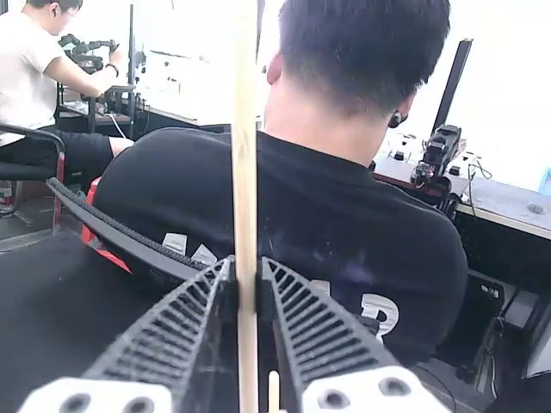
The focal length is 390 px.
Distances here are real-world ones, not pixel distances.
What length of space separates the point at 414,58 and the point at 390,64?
2.5 cm

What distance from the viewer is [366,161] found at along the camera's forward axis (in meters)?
0.441

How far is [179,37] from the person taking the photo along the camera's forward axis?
233.9 cm

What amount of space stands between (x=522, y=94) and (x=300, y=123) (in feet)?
5.207

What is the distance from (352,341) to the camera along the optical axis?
9.2cm

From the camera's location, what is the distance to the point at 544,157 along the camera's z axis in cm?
163.0

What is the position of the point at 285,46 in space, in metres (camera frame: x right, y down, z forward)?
(0.015, -0.160, 0.408)

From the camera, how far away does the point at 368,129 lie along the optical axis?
0.419 metres

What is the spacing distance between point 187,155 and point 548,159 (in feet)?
5.609

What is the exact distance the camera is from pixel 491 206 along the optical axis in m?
1.408

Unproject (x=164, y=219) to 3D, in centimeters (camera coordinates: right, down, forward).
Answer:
(-12.3, 2.2, 45.0)

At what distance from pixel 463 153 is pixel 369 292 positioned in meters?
1.593

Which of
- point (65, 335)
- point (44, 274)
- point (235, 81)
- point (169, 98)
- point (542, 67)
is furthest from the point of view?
point (169, 98)

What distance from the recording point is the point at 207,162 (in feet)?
1.491

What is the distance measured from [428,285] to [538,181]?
1.599 meters

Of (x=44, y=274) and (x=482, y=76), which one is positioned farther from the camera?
(x=482, y=76)

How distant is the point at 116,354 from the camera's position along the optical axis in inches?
3.35

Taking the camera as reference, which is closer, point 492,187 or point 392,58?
point 392,58

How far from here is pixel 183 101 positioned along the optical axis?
2279 mm

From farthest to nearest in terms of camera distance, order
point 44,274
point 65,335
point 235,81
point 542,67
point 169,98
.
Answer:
1. point 169,98
2. point 542,67
3. point 44,274
4. point 65,335
5. point 235,81

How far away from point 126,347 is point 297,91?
0.363m

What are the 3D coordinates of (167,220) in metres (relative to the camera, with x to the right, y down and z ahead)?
(-0.118, 0.023, 0.449)

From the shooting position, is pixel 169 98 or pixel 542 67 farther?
pixel 169 98
